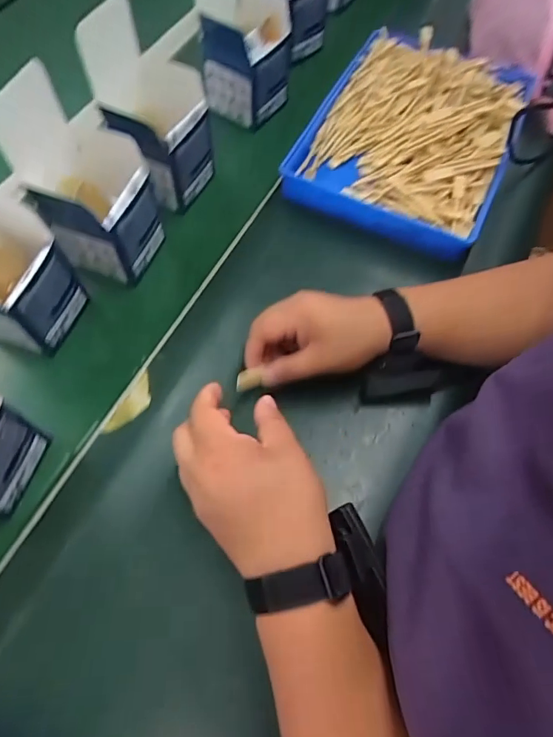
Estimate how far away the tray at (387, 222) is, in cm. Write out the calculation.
Edges: (316, 110), (502, 183)
True size ~ 25.5 cm
Apparent size = sqrt((502 - 316)**2 + (183 - 110)**2) = 200 px
Focal length ~ 470 px
Depth = focal length * true size / apparent size = 470 * 25.5 / 200 = 59.9 cm
